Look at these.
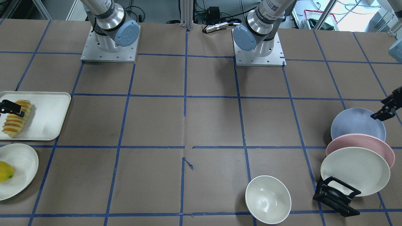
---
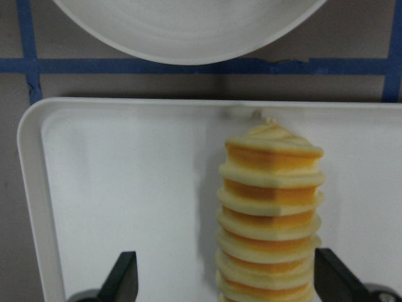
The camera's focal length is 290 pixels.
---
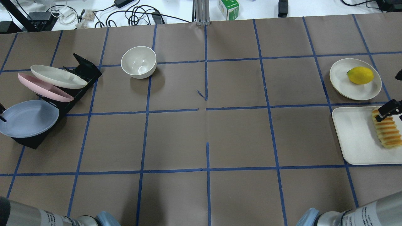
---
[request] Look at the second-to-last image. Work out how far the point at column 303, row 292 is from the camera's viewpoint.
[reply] Roughly 0.170 metres
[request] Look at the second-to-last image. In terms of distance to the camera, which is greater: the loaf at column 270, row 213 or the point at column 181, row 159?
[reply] The point at column 181, row 159
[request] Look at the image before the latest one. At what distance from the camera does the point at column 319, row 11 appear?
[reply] Roughly 0.163 metres
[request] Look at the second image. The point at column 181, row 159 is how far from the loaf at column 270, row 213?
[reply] Roughly 0.070 metres
